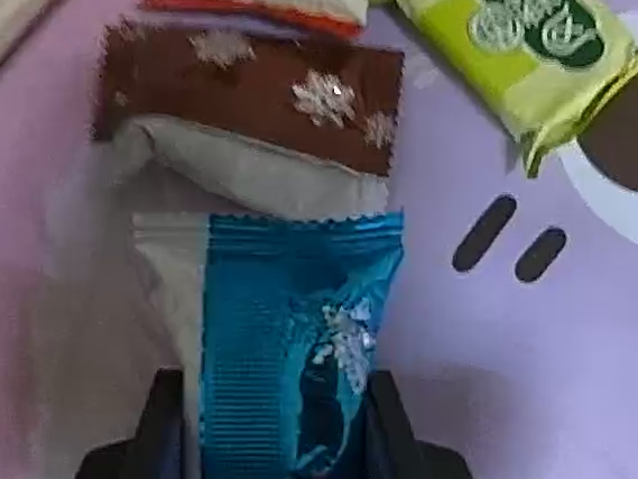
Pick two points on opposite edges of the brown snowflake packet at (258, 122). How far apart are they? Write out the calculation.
Real size ≈ 8.3 cm
Edges: (98, 102), (394, 139)
Size in pixels = sqrt((394 - 98)^2 + (139 - 102)^2) = 298 px
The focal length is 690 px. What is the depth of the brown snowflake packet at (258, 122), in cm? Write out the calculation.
Distance from the camera = focal length * real size / size in pixels = 690 * 8.3 / 298 = 19.2 cm
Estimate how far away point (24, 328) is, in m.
0.194
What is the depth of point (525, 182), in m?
0.168
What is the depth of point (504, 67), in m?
0.163
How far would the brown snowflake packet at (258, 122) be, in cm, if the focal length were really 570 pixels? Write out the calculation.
Distance from the camera = focal length * real size / size in pixels = 570 * 8.3 / 298 = 15.9 cm
